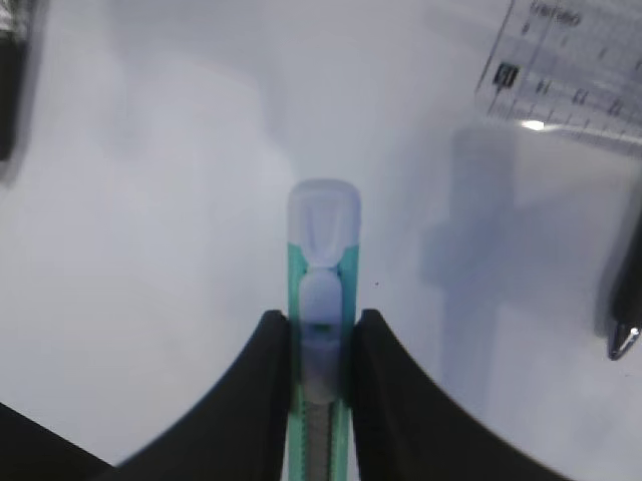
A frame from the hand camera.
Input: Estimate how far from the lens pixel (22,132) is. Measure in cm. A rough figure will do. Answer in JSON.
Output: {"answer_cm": 16}
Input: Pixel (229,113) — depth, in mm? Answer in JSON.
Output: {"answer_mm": 153}
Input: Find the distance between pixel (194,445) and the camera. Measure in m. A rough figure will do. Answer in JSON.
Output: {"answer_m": 0.07}
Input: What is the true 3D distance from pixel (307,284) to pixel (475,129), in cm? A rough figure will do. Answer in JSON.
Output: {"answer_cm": 8}
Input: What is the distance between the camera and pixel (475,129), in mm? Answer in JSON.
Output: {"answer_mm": 146}
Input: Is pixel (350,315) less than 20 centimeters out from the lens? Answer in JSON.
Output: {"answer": true}
